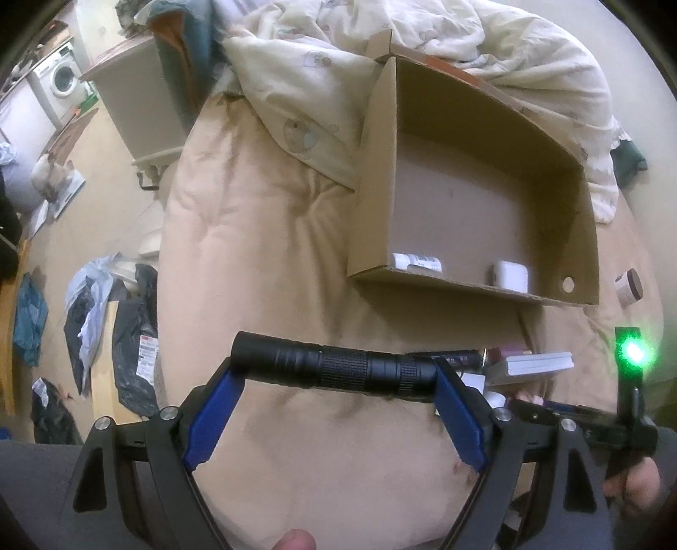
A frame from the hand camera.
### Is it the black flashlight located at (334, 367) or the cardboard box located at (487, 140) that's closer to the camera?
the black flashlight

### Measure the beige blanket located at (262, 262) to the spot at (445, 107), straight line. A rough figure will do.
approx. 24 cm

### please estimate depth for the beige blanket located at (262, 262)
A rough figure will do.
approx. 23 cm

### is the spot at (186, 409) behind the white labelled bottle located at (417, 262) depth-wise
no

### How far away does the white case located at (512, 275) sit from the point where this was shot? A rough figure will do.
approx. 25 cm

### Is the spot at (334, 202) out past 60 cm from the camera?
no

